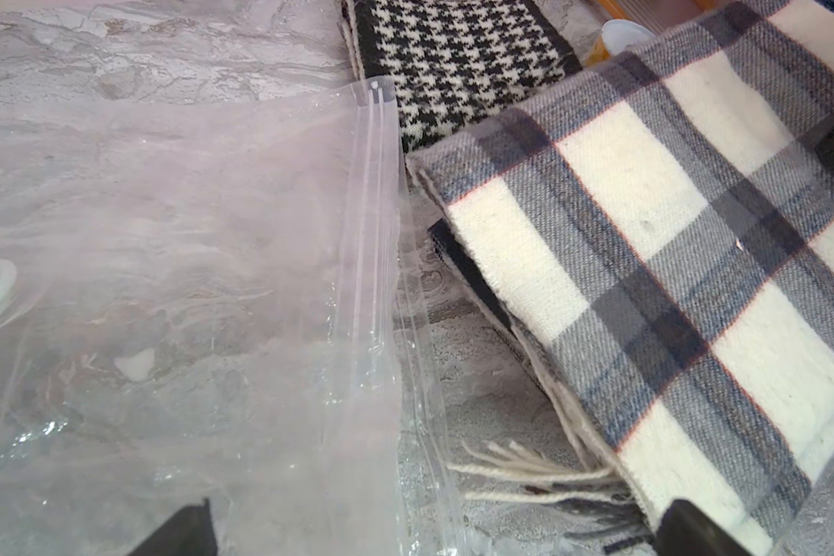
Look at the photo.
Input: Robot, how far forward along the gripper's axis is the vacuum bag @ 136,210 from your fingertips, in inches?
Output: Roughly 9.5 inches ahead of the tips.
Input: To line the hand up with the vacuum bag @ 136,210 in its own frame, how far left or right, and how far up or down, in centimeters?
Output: It's 21.0 centimeters left and 3.0 centimeters down in the gripper's frame.
